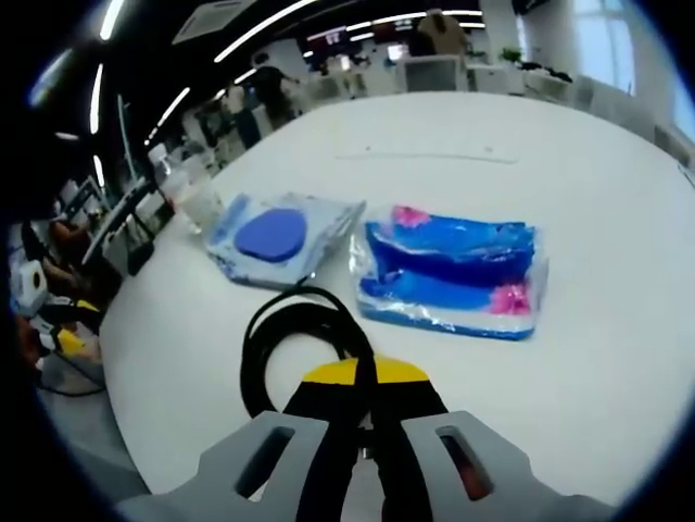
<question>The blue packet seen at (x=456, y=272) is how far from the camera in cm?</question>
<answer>Seen from the camera, the blue packet seen at (x=456, y=272) lies at a depth of 14.7 cm.</answer>
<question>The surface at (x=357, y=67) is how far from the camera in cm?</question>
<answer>Seen from the camera, the surface at (x=357, y=67) lies at a depth of 294.4 cm.</answer>
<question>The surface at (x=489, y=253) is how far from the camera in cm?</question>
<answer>Seen from the camera, the surface at (x=489, y=253) lies at a depth of 13.2 cm.</answer>
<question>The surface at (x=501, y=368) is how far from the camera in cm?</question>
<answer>Seen from the camera, the surface at (x=501, y=368) lies at a depth of 10.7 cm.</answer>
